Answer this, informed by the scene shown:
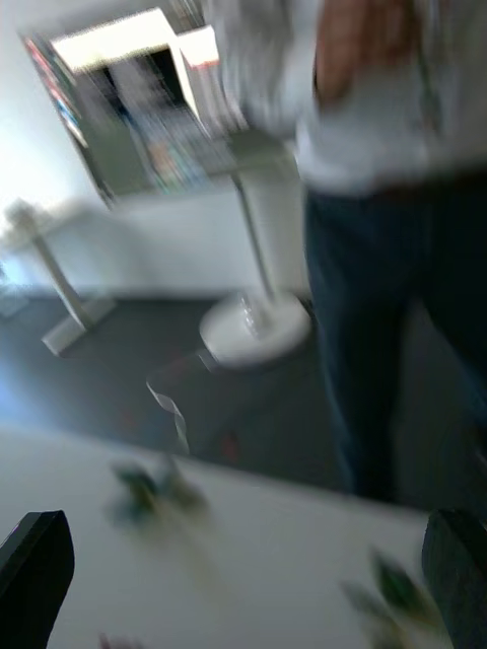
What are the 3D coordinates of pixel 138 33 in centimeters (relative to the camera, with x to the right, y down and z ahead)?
(-33.0, -96.4, 129.9)

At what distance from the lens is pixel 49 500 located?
0.558m

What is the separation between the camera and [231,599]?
395 mm

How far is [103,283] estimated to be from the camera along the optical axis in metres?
2.853

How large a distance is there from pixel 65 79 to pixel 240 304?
125.6 centimetres

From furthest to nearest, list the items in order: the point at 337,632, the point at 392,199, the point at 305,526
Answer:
the point at 392,199
the point at 305,526
the point at 337,632

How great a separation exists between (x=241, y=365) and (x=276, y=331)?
239 millimetres

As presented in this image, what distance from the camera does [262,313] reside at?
2.073 metres

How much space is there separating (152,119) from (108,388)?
4.078 feet

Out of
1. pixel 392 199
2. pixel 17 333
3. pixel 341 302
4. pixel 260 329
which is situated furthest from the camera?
pixel 17 333

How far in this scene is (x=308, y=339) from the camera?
187.8 centimetres

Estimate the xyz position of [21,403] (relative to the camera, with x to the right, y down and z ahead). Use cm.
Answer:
(-113.7, 40.6, 207.9)

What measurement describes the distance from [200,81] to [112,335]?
151.8 centimetres

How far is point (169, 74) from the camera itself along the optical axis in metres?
1.365

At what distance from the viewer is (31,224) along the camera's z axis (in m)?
2.205

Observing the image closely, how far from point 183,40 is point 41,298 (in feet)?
8.026

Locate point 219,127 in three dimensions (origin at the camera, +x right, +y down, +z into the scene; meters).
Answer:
(-0.069, -0.727, 1.449)

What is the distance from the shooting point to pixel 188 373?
75.24 inches

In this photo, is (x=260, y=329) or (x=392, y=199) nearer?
(x=392, y=199)

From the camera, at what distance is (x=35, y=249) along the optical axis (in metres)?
2.363

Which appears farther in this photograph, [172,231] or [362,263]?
[172,231]

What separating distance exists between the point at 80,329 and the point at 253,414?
1488mm
